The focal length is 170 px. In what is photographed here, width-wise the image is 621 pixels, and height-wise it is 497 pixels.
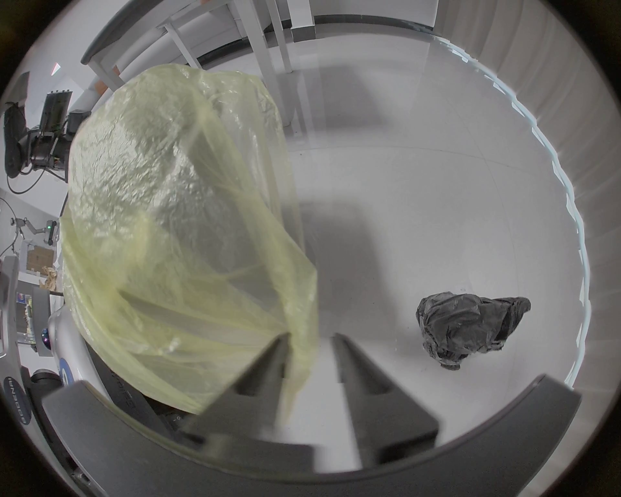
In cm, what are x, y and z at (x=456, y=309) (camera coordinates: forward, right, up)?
(13.1, 14.9, -6.1)

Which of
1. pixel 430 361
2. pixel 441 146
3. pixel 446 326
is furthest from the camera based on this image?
pixel 441 146

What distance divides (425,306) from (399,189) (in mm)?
211

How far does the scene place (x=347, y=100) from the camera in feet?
1.190

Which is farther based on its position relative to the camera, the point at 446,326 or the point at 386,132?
the point at 386,132

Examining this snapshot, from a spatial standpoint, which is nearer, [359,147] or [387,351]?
[387,351]

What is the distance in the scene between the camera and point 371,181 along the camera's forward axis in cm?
29.7

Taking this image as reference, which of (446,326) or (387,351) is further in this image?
(387,351)

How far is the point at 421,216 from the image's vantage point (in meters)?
0.268

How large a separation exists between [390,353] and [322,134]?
45.8 cm

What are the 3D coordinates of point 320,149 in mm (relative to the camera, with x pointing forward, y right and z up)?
(331, 22, 217)

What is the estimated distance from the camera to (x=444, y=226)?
257 mm

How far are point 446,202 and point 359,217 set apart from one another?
0.608 feet

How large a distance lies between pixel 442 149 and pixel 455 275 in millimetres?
289

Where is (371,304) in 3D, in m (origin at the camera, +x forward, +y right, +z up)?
(0.252, 0.098, -0.089)

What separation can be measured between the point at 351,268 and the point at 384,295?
0.229 feet

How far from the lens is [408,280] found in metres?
0.250

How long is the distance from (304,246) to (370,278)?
12.2 centimetres

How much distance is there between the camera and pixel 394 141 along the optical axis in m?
0.311

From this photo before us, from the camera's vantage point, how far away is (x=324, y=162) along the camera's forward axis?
0.321m

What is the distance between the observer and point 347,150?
320 millimetres

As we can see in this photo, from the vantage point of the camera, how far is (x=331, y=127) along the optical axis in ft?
1.123

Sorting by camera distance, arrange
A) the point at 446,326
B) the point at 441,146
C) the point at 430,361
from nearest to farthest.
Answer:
the point at 446,326 → the point at 430,361 → the point at 441,146
